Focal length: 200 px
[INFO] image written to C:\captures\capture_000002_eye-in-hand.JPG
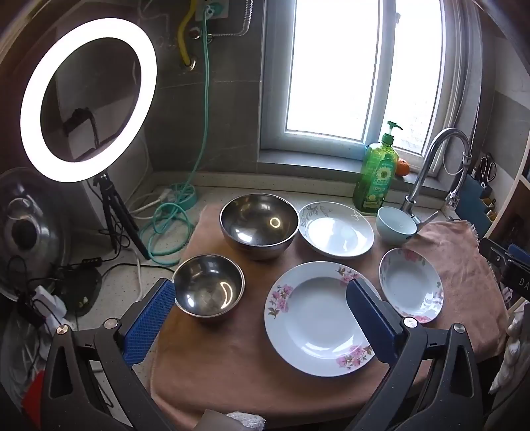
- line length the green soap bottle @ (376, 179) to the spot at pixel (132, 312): 58.7 centimeters
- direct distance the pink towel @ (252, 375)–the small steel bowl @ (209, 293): 14.9 centimeters
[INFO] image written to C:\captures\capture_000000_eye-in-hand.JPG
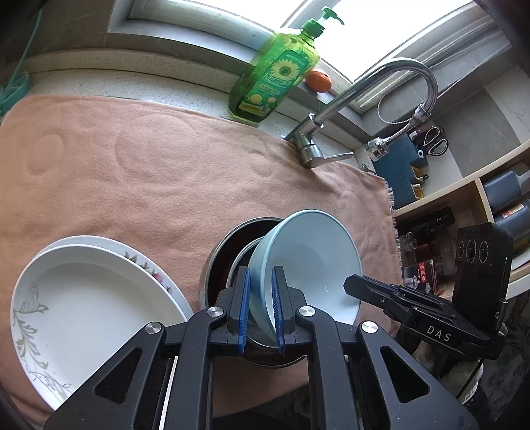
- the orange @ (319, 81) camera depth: 41.6 centimeters
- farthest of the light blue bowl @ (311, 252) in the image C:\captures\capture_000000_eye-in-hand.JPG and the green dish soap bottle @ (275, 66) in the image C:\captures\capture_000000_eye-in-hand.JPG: The green dish soap bottle
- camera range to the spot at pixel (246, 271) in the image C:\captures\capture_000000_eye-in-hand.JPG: 11.5 centimeters
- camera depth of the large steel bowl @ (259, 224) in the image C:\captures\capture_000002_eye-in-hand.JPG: 40.7 centimeters
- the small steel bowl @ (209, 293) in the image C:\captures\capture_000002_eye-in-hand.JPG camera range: 31.3 centimeters
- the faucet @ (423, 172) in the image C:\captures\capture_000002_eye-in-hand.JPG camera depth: 39.6 centimeters
